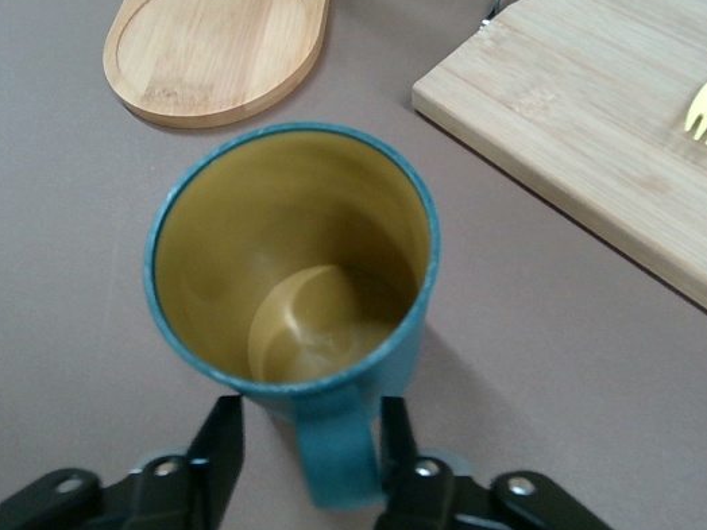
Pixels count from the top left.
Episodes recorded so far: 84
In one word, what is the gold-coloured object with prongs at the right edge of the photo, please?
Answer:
Fork
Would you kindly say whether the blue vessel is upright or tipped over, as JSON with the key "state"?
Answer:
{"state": "upright"}
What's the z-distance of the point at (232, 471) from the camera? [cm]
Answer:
~15.4 cm
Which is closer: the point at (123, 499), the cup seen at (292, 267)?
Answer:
the point at (123, 499)
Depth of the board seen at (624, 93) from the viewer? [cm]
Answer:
~25.3 cm
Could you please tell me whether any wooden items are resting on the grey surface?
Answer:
Yes, there are wooden items on the grey surface.
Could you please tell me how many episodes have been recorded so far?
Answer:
84 episodes so far
